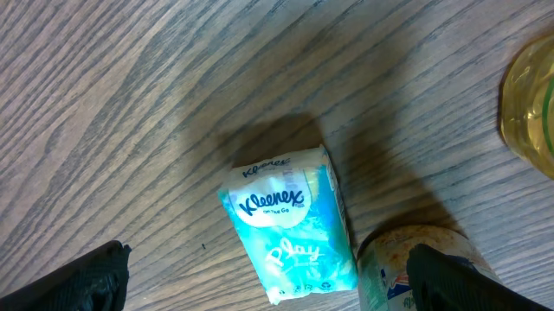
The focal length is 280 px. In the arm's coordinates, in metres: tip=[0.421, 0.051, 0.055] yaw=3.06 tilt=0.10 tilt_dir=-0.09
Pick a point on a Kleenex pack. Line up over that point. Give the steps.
Kleenex pack: pixel (286, 225)
Spot straight below the gripper: (282, 201)
Gap right in the picture: about 0.002 m
Gap up in the picture: about -0.013 m
Picture right, in the arm's axes = (cos(yaw), sin(yaw)) = (cos(3.06), sin(3.06)) = (-0.997, 0.082)
Picture up, in the arm's axes = (-sin(yaw), cos(yaw)) = (-0.082, -0.997)
Move = gap right * picture right + gap up * picture up = 0.002 * (-0.997, 0.082) + (-0.013) * (-0.082, -0.997) = (-0.001, 0.013) m
Goal = tip + move = (0.421, 0.051) + (-0.001, 0.013) = (0.420, 0.064) m
Distance to move = sqrt((-0.001)^2 + 0.013^2) = 0.013 m
Lined up already (within 0.02 m)? 0.013 < 0.02, so yes
